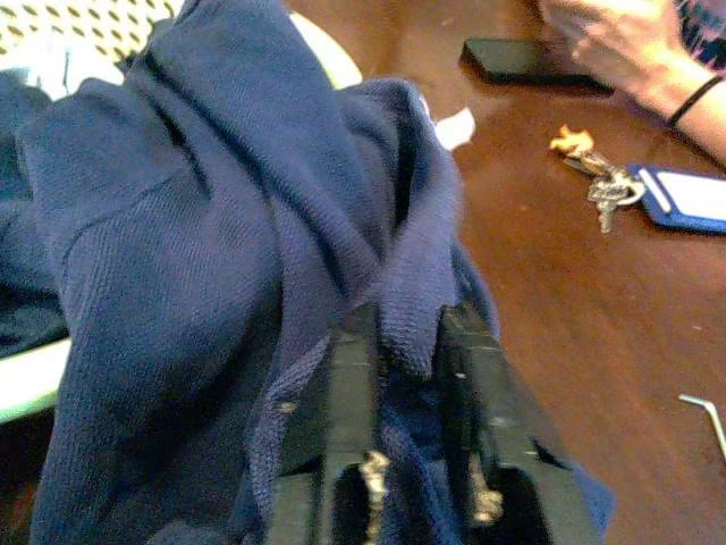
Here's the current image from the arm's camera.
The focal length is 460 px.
1. Guess how far the point at (x=660, y=332) is from the lens. (Unit: centimeters) Tell me briefly.
About 23.8 cm from the camera.
2. Estimate depth: the cloth seen at (x=227, y=227). (Unit: centimeters) Tell me briefly.
Roughly 10.4 cm.
3. Which lies at the greater depth: the point at (x=621, y=521) or the point at (x=234, y=89)? Tell me briefly.
It's the point at (x=621, y=521).
4. How do the point at (x=121, y=340) and the point at (x=441, y=90) compare, which is closer to the camera? Tell me briefly.
The point at (x=121, y=340) is the nearer one.
5. Identify the one closer to the camera: the point at (x=635, y=361) or the point at (x=227, y=275). Tell me briefly.
Looks like the point at (x=227, y=275).
6. How distant is the cloth seen at (x=227, y=227) from the point at (x=227, y=275) (centimeters)? Tell me briefly.
About 1.2 cm apart.
